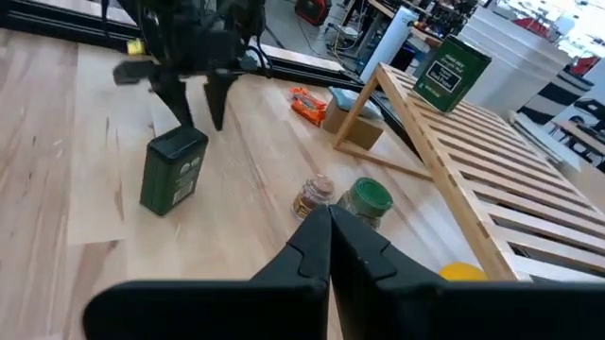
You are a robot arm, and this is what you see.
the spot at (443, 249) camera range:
474 mm
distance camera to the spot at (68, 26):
479 mm
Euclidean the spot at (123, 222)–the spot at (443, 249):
439 mm
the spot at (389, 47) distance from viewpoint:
2265 mm
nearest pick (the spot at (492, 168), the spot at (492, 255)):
The spot at (492, 255)
